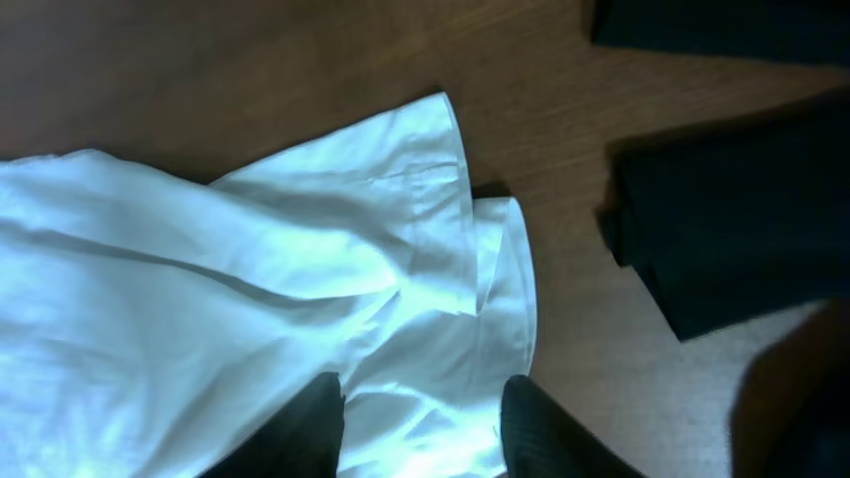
If this photo were rotated 180 degrees, would the black garment seen at x=727, y=227 end up right of centre?
A: no
B: yes
A
Relative to the white garment seen at x=193, y=292, is steering to the left a move toward or away from it?
A: toward
B: away from
A
When adding a border on one side to centre the white garment seen at x=193, y=292, which side is left without a border, right or left?
A: left
B: right
B
